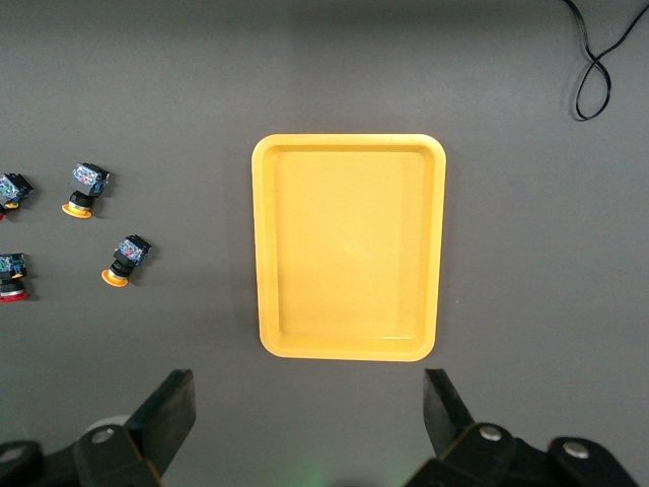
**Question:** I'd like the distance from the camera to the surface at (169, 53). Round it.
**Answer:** Approx. 22 in

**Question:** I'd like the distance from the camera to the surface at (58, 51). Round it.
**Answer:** Approx. 22 in

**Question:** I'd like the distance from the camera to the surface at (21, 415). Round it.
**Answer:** Approx. 28 in

